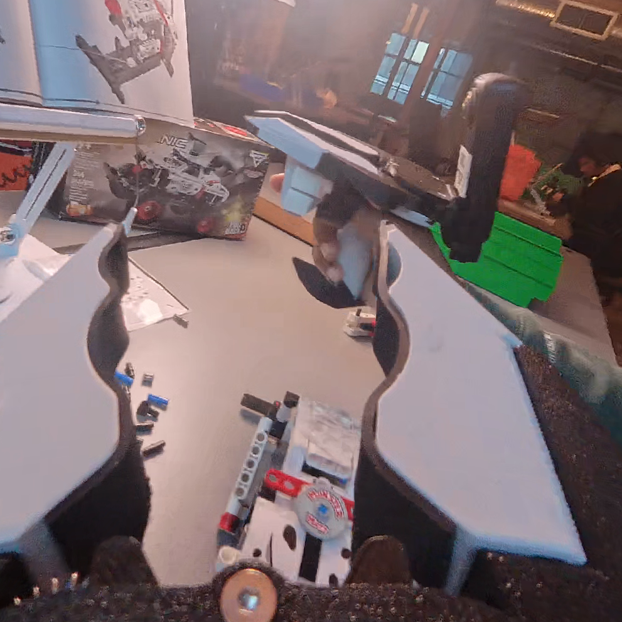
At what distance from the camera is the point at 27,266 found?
1.452 ft

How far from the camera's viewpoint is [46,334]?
90mm

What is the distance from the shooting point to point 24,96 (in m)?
0.296

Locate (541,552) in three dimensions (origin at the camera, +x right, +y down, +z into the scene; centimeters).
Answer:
(2.7, 2.9, 6.6)

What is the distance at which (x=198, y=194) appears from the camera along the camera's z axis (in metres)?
0.648

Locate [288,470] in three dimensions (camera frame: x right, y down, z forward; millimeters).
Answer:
(-12, 73, 240)

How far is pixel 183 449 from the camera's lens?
339 millimetres

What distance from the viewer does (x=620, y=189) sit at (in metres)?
3.587

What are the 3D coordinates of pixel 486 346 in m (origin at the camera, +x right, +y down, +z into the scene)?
(0.031, 0.006, 0.096)

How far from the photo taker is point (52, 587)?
64 millimetres

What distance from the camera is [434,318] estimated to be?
0.333ft

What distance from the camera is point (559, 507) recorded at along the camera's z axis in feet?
0.233
